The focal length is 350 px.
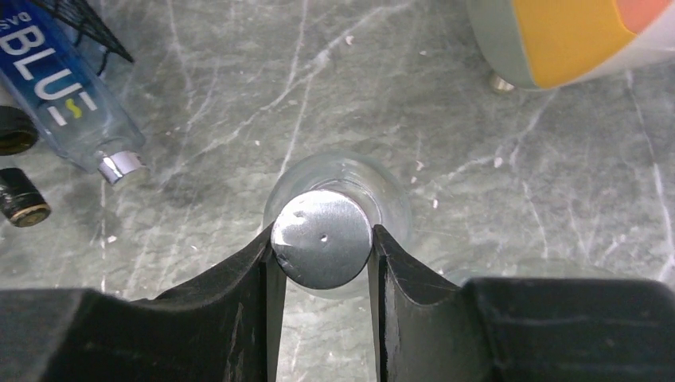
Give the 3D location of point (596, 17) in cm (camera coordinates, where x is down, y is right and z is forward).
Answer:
(-9.4, 13.8, 18.6)

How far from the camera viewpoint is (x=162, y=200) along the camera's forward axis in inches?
13.79

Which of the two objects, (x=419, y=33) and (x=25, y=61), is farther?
(x=419, y=33)

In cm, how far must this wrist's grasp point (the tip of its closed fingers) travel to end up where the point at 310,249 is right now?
3.5

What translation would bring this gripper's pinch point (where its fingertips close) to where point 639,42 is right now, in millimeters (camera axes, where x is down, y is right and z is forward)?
(-95, 160, 29)

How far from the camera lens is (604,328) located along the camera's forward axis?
0.031 metres

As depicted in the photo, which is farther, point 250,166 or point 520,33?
point 250,166

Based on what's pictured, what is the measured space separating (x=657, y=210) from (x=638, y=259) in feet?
0.170

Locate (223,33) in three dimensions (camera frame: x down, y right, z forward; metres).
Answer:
(-0.162, -0.125, 0.357)

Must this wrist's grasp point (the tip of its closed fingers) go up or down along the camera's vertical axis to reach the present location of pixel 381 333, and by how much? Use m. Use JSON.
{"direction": "down", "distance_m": 0.022}

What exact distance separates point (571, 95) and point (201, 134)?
1.239ft

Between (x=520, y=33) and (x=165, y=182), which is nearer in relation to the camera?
(x=520, y=33)

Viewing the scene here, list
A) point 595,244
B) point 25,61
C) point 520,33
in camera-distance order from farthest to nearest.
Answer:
1. point 595,244
2. point 25,61
3. point 520,33

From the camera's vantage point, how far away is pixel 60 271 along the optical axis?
1.146ft

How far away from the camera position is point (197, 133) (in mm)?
353

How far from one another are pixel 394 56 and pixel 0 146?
1.033ft

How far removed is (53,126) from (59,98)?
0.025 meters

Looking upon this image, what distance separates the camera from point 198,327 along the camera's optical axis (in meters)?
0.056

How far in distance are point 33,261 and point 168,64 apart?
0.805 feet

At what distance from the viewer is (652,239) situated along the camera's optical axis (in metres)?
0.336

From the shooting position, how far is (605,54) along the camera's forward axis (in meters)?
0.190

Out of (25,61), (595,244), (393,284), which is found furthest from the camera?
(595,244)

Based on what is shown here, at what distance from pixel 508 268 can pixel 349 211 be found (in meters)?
0.285

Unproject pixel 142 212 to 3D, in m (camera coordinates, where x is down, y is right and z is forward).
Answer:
(0.023, -0.206, 0.350)

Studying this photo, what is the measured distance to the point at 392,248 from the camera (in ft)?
0.360

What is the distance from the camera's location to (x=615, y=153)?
34.1 centimetres

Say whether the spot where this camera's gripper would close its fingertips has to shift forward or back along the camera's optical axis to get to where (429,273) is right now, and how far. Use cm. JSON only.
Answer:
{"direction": "back", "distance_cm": 5.9}
